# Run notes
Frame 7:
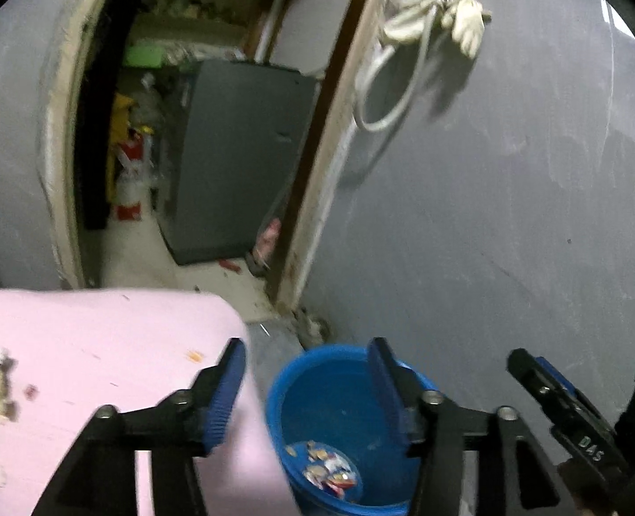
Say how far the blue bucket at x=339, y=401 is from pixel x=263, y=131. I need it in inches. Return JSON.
{"answer_in": 36.6}

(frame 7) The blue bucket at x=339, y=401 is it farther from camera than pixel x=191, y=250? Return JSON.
{"answer": false}

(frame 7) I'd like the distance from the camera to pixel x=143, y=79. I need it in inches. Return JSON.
{"answer_in": 38.4}

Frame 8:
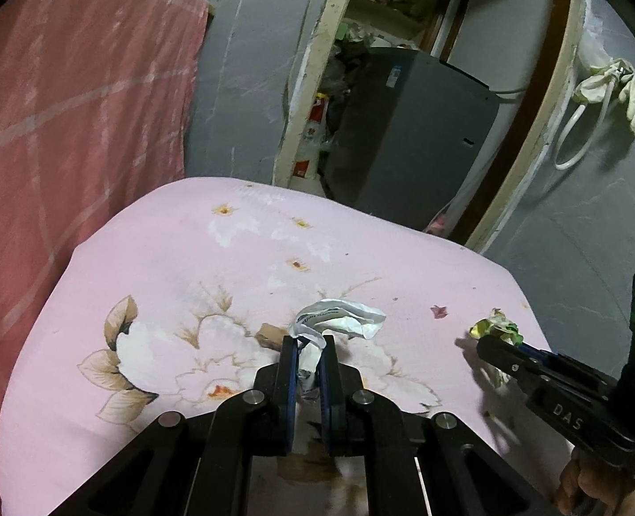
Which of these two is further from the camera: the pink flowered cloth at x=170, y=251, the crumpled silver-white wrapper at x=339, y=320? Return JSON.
{"answer": "pink flowered cloth"}

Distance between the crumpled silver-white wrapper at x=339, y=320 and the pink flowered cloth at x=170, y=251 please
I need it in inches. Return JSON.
{"answer_in": 4.8}

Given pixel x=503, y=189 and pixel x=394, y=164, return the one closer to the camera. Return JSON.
{"answer": "pixel x=503, y=189"}

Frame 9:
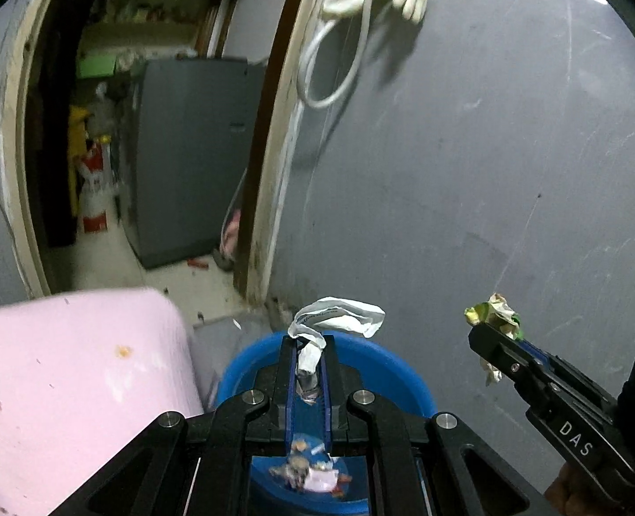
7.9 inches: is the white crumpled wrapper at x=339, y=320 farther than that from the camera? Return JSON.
{"answer": false}

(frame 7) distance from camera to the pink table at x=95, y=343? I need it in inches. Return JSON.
{"answer_in": 6.4}

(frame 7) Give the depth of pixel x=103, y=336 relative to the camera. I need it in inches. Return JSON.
{"answer_in": 6.8}

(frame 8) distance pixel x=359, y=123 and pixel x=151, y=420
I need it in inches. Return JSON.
{"answer_in": 49.1}

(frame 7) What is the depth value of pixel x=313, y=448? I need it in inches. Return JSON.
{"answer_in": 17.7}

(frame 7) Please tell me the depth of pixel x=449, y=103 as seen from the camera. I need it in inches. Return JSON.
{"answer_in": 21.6}

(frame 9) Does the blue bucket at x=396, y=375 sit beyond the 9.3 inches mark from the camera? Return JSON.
{"answer": true}

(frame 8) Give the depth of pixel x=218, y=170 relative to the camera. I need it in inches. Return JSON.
{"answer_in": 22.6}

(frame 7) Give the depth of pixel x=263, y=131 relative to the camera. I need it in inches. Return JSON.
{"answer_in": 37.2}

